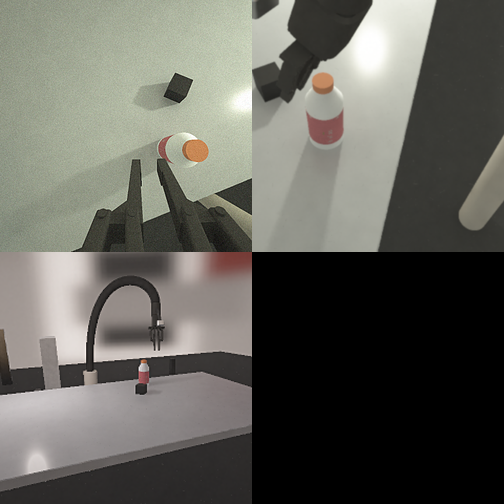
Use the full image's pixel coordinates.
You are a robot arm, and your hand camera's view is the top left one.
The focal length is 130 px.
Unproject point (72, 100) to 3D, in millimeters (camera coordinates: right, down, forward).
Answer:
(-134, -67, 333)

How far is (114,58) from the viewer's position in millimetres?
345

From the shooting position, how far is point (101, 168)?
0.302 m

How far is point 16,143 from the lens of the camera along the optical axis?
0.324 meters

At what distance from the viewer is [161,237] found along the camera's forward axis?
0.826 meters

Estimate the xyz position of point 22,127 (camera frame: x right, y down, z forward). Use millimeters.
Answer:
(-251, 4, 329)

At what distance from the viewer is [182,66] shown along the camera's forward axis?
330 millimetres

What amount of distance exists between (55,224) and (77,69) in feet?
1.218

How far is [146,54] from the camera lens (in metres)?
0.341

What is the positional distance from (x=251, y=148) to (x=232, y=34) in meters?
0.309

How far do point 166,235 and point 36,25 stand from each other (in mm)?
1210

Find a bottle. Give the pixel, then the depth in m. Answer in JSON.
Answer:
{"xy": [182, 150], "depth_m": 0.176}

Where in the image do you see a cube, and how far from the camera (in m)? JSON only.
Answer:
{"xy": [178, 87], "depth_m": 0.277}

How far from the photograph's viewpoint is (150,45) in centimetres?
34.4

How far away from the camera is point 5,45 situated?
37.0 centimetres

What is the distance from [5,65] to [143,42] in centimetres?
37.5
